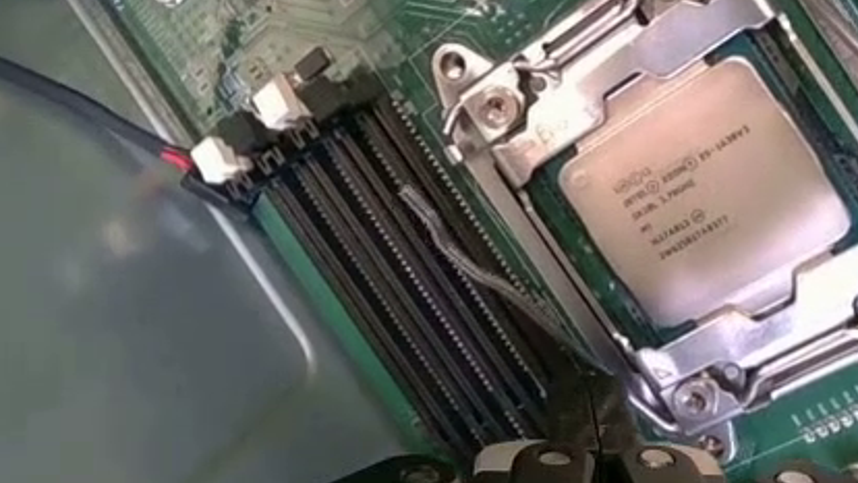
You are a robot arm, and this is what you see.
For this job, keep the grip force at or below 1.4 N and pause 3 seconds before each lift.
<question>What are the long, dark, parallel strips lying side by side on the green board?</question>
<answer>They are memory (RAM) slots.</answer>
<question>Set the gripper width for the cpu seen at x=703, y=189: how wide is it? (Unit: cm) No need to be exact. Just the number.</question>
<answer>4</answer>
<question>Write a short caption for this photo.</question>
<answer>A gripper reaches over a green computer motherboard in a close-up view.</answer>
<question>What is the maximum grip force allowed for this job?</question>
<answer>The maximum grip force allowed is 1.4 N.</answer>
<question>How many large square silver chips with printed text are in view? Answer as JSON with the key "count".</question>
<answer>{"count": 1}</answer>
